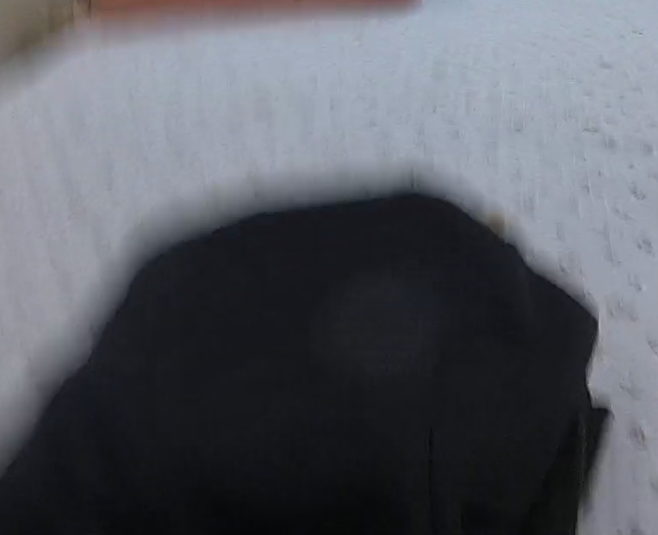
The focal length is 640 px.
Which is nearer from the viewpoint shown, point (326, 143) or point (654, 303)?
point (654, 303)

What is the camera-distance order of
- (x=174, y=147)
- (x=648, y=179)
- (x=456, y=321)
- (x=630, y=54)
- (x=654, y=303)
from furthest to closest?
(x=630, y=54), (x=174, y=147), (x=648, y=179), (x=654, y=303), (x=456, y=321)

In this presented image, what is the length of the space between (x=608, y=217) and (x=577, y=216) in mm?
28

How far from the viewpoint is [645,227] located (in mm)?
485

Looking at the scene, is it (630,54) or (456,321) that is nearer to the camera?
(456,321)

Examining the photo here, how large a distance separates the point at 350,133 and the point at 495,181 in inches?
6.88

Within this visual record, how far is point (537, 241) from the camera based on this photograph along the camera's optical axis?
478 mm

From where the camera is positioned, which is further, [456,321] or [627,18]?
[627,18]

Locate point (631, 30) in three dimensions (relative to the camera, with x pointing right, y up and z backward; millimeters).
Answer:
(503, 432, -963)

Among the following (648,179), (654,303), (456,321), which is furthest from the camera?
(648,179)

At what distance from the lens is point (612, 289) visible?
0.425 m

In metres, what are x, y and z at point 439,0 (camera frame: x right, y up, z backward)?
(0.197, 0.510, -1.118)

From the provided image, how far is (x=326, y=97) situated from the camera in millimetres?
750

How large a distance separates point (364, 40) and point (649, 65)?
0.420 meters

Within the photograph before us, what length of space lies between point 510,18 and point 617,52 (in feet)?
0.716

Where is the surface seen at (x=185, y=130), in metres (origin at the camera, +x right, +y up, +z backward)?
(-0.165, 0.163, -0.723)

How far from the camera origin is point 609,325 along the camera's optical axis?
39.6 cm

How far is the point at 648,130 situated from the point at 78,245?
1.946 ft

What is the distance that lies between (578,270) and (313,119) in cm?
36.3

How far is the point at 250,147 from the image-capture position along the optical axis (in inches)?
26.01

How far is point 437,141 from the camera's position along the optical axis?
628 mm

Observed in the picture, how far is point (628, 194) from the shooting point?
0.526 metres

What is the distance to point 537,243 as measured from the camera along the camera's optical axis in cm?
47.5
